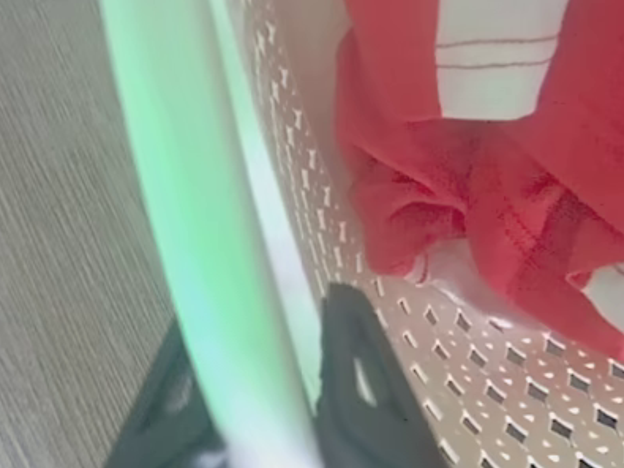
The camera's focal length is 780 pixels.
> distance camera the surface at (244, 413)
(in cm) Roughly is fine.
8
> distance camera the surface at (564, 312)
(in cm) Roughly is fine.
19
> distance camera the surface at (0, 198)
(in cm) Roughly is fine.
40
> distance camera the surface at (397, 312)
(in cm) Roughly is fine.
21
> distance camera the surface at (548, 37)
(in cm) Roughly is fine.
17
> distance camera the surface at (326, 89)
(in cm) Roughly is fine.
20
